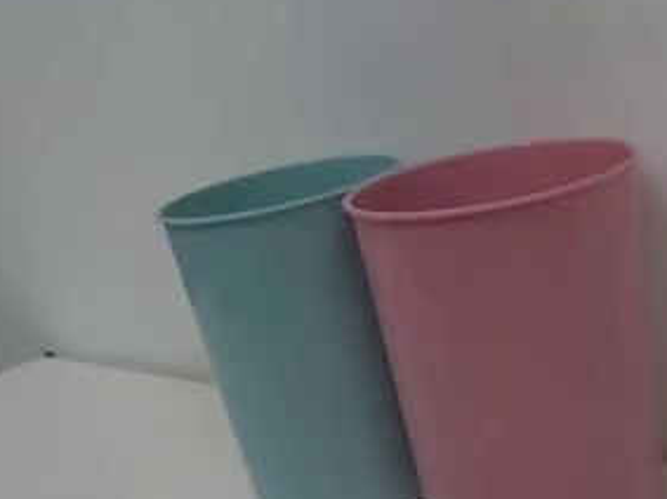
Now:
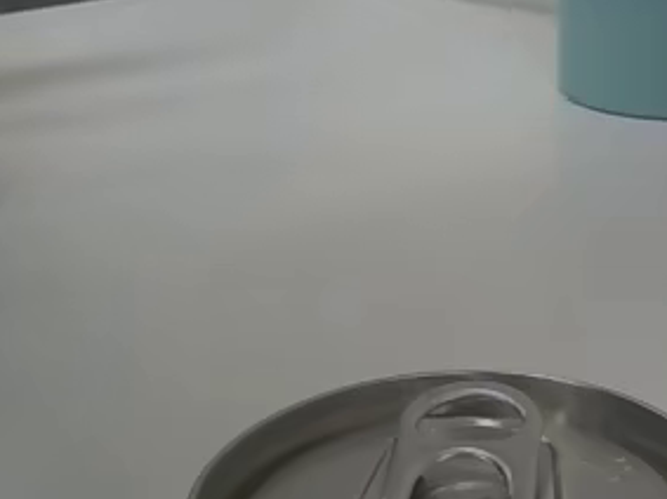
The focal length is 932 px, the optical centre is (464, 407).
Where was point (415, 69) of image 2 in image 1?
[135, 497]
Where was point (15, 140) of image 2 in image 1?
out of view
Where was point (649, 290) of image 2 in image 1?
out of view
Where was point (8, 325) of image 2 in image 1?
out of view
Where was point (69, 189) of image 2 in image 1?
out of view
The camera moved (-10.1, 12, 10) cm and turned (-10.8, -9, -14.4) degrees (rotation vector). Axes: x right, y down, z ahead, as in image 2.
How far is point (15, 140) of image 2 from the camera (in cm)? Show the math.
In image 1: out of view, so can't triangulate
Depth: about 55.1 cm
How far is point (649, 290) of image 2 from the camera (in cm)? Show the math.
In image 1: out of view, so can't triangulate
Depth: about 35.9 cm
